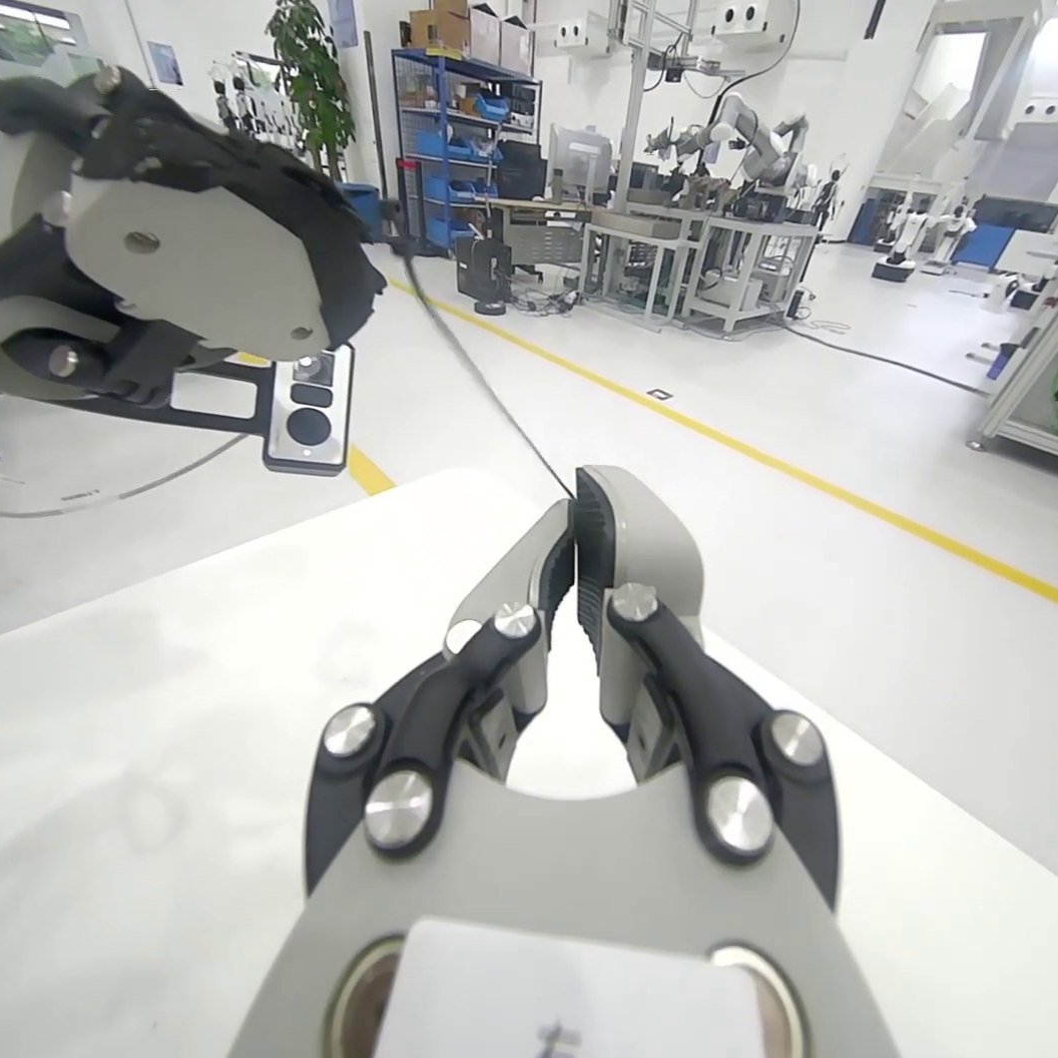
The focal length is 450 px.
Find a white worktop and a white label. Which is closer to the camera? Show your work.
White worktop: at (144, 700), depth ≈ 31.6 cm
White label: at (584, 1002), depth ≈ 4.1 cm
Comparison: 4.1 < 31.6
Answer: white label
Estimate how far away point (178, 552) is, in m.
1.246
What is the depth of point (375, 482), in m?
1.617
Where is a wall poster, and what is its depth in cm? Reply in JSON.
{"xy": [160, 60], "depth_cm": 449.9}
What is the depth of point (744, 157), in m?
3.150
